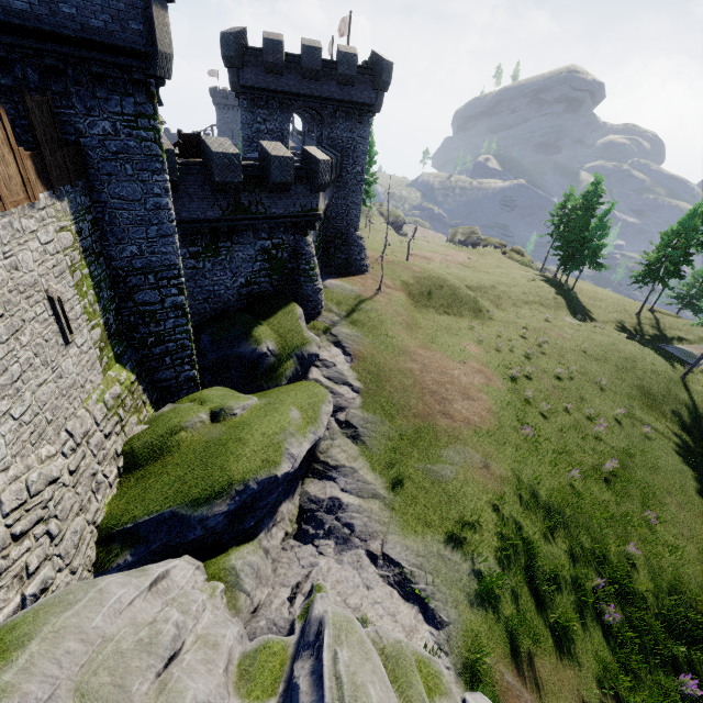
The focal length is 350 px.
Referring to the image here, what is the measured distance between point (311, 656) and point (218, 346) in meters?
16.1

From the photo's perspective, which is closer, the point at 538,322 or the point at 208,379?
the point at 208,379

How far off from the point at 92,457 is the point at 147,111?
1062cm

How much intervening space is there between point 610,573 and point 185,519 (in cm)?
1672

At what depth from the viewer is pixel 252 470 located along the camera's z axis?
11.6 metres

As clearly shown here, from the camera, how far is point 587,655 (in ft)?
38.1

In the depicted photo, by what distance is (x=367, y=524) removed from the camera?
42.8ft

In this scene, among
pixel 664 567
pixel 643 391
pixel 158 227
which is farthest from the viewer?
pixel 643 391

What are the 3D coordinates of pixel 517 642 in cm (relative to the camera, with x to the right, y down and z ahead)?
(489, 854, 1034)

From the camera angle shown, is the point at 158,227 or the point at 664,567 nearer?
the point at 158,227

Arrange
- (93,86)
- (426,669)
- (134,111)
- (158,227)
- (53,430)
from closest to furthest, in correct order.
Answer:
(426,669), (53,430), (93,86), (134,111), (158,227)

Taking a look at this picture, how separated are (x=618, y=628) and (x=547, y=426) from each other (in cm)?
981

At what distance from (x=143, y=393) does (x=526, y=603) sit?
15.8m

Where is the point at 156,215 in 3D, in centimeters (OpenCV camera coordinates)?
(-686, -477, 1236)

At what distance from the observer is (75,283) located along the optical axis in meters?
10.1

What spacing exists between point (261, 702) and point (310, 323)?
19307mm

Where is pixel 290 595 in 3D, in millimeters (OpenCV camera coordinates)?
(-1871, 7502, 10789)

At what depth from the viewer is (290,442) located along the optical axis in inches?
538

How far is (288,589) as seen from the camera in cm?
1120

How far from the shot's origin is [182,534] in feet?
34.6

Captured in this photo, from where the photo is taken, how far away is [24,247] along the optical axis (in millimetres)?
8062

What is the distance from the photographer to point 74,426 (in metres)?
9.78

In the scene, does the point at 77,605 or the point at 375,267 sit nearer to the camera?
the point at 77,605
